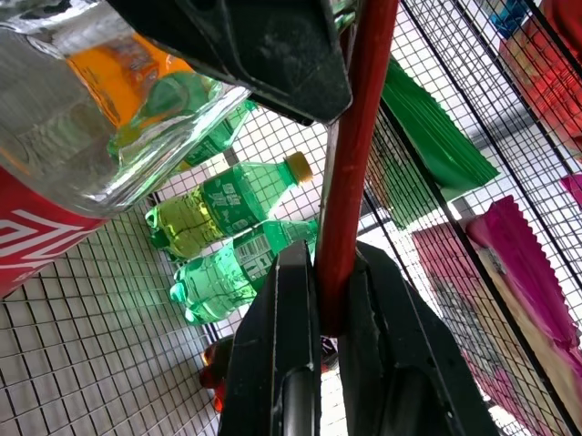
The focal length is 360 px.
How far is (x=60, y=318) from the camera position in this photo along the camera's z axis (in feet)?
0.60

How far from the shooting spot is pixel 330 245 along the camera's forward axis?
0.08 metres

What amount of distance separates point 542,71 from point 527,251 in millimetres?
201

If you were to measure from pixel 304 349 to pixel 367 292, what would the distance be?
0.02 meters

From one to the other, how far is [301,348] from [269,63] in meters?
0.05

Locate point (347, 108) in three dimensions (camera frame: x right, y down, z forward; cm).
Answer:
(1.1, -2.2, 7.2)

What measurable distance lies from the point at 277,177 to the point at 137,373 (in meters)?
0.19

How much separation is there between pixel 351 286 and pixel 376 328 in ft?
0.04

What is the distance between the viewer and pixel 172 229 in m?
0.32

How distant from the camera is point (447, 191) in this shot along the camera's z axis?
174 millimetres

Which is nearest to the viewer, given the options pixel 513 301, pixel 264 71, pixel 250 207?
pixel 264 71

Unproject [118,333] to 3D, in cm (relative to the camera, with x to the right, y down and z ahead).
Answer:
(-10.9, 7.3, 22.5)

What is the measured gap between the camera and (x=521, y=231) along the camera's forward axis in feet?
0.49

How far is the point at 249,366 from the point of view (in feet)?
0.20

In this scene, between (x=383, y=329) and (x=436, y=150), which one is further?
(x=436, y=150)

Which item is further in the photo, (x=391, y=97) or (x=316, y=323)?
(x=391, y=97)

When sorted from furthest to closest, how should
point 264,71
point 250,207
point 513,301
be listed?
1. point 250,207
2. point 513,301
3. point 264,71

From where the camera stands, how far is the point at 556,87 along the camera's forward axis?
0.876 ft

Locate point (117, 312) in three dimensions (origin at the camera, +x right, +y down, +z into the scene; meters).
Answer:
(-0.114, 0.062, 0.233)

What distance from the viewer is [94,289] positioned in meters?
0.22

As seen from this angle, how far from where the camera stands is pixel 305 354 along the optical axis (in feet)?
0.20

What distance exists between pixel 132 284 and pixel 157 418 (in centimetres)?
9.4

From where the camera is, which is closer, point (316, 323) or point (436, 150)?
point (316, 323)
